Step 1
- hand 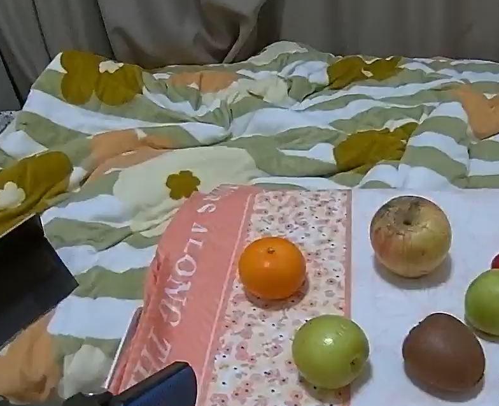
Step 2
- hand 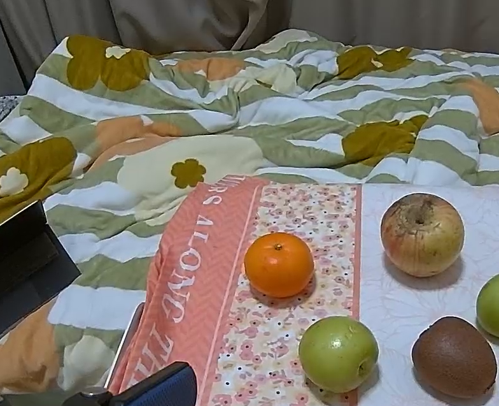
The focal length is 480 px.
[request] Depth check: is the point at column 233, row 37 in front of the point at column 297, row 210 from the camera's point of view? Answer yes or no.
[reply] no
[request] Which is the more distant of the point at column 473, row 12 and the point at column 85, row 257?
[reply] the point at column 473, row 12
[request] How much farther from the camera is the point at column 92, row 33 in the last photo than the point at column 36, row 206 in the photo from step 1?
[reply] 53.6 cm
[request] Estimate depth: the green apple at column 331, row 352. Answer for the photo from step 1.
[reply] 31.0 cm
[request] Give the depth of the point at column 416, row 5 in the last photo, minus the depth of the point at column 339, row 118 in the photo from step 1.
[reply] 32.6 cm
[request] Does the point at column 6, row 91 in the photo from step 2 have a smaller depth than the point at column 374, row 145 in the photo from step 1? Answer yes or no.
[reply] no
